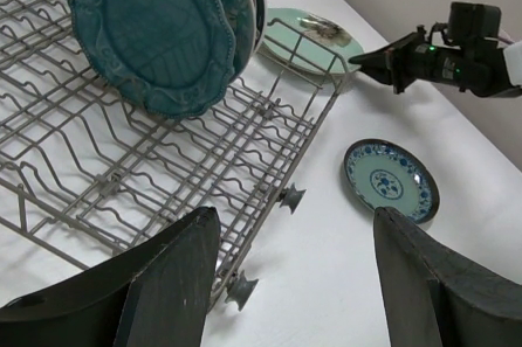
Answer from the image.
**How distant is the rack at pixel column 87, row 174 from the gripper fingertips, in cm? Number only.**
39.2

